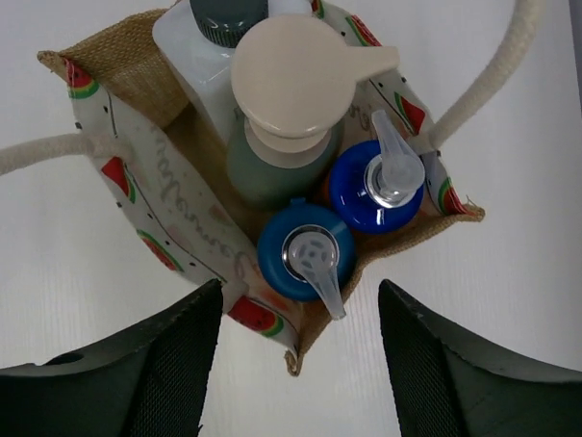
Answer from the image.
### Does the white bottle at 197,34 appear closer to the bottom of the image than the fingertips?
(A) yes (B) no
B

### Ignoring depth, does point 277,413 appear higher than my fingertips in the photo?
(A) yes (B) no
B

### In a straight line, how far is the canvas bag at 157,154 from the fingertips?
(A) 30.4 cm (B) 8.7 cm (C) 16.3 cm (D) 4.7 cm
C

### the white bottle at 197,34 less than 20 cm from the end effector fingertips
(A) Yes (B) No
A

